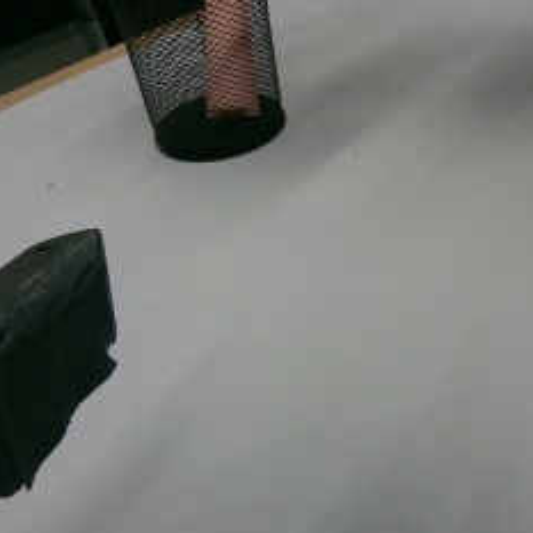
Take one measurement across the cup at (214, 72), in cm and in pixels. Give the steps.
Real span: about 7.7 cm
Opposite edges: (140, 84), (275, 63)
Span in pixels = sqrt((275 - 140)^2 + (84 - 63)^2) = 137 px
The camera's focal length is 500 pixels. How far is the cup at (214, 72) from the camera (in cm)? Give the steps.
Distance from the camera = focal length * real span / span in pixels = 500 * 7.7 / 137 = 28.1 cm
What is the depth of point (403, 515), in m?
0.131
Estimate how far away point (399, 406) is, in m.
0.155
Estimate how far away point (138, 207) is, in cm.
26.0
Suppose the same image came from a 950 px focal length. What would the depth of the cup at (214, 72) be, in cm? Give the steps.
Distance from the camera = focal length * real span / span in pixels = 950 * 7.7 / 137 = 53.4 cm
